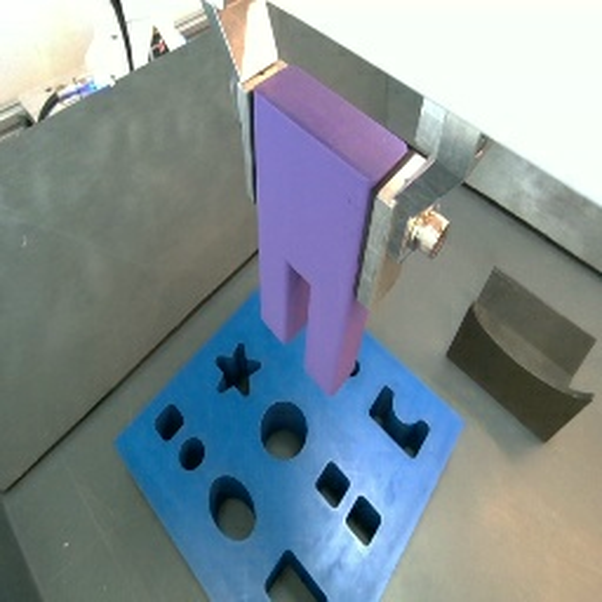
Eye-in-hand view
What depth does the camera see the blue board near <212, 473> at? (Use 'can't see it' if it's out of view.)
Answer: Close to 31.7 cm.
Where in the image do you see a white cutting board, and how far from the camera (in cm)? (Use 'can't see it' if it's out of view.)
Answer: can't see it
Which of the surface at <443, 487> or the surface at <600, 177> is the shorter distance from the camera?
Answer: It's the surface at <600, 177>.
